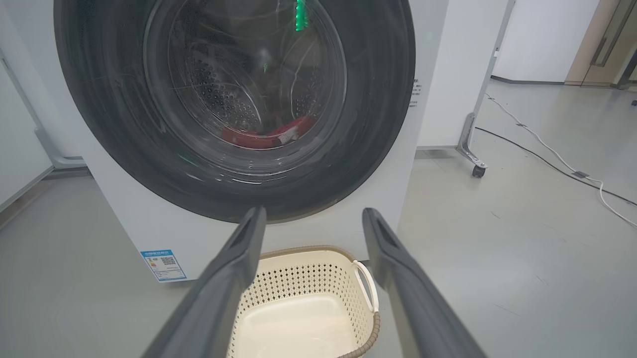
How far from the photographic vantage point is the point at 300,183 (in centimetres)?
41.7

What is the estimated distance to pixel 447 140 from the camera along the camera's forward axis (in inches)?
43.31

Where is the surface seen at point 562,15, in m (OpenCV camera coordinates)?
(2.443, -1.586, 2.249)

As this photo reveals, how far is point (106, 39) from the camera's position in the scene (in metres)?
0.29

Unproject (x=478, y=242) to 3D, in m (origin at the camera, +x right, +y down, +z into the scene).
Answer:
(0.467, 0.201, 0.695)

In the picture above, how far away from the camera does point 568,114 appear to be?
5.786 ft

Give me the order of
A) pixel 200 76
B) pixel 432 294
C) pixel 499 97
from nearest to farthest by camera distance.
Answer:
1. pixel 432 294
2. pixel 200 76
3. pixel 499 97

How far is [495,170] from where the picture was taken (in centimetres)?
104.0

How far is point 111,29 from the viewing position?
0.938 ft

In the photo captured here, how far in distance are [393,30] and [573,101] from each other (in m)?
2.86

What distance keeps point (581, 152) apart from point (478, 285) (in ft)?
4.16

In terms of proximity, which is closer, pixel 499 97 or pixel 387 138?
pixel 387 138

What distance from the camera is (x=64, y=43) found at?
0.847 ft

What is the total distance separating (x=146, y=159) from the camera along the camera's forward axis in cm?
36.6

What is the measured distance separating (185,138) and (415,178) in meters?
0.84

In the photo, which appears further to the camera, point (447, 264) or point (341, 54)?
point (447, 264)

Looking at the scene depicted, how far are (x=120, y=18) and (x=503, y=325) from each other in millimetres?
833
